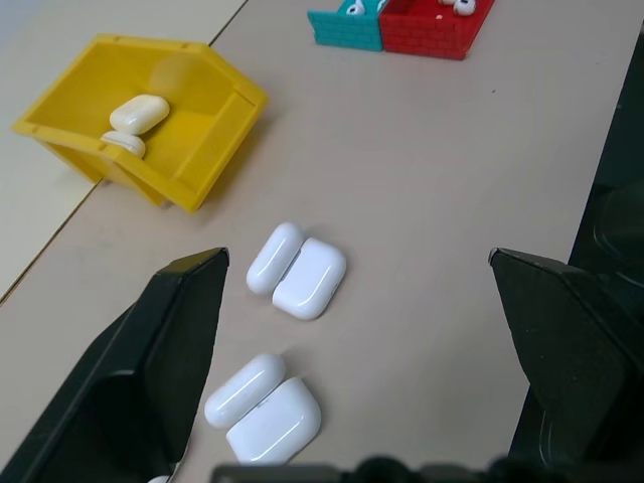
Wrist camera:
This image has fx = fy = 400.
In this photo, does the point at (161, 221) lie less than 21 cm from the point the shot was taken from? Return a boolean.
False
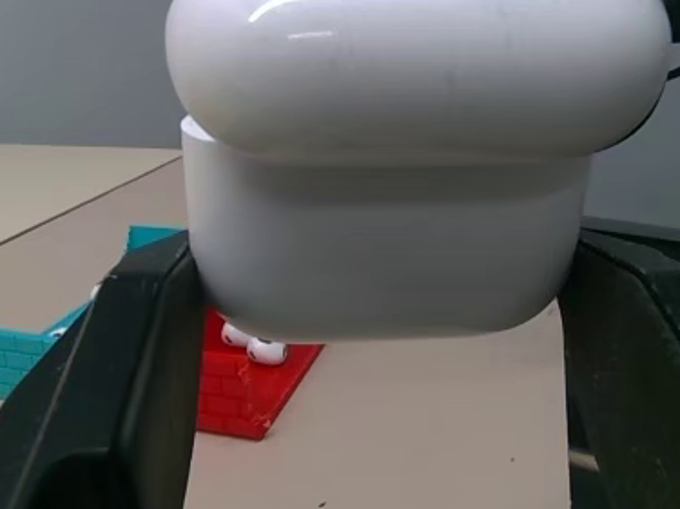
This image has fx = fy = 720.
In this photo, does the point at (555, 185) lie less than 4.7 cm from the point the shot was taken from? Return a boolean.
False
